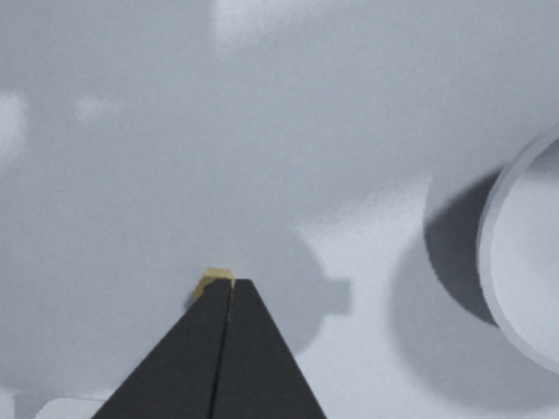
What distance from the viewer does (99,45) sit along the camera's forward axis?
14.0 centimetres

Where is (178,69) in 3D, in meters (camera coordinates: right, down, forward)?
(-0.031, -0.043, 0.141)

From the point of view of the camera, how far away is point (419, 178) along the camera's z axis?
0.483 ft

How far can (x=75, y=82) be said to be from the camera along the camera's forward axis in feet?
0.471

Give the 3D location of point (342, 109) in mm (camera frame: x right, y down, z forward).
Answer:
(19, -30, 142)

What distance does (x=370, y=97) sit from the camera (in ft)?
0.462

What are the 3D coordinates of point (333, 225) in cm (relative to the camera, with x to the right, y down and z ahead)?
(1.7, 0.5, 15.3)

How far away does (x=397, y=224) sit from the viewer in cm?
15.2

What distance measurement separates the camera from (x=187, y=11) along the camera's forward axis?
136 mm

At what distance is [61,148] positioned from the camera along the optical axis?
15.0 centimetres

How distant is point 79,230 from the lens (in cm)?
15.8

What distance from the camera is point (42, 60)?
142 mm
